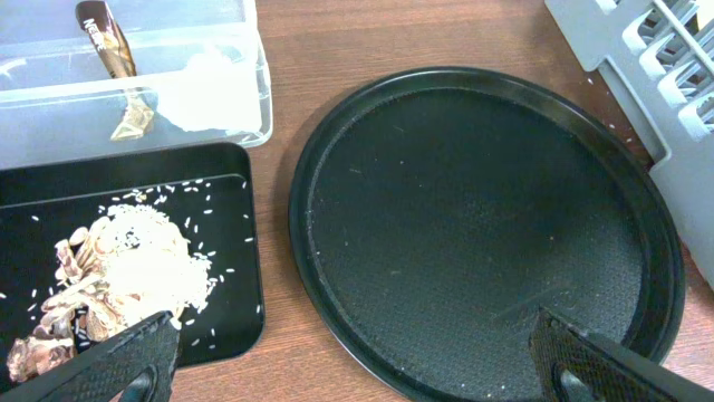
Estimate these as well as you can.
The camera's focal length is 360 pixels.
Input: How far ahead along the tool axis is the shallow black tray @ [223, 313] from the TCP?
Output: 6.2 inches.
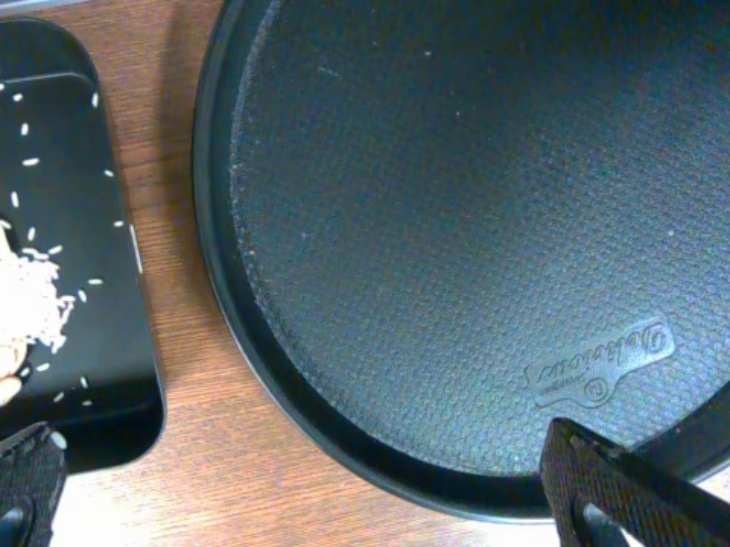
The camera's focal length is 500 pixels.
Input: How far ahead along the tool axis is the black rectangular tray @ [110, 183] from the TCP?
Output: 6.3 inches.
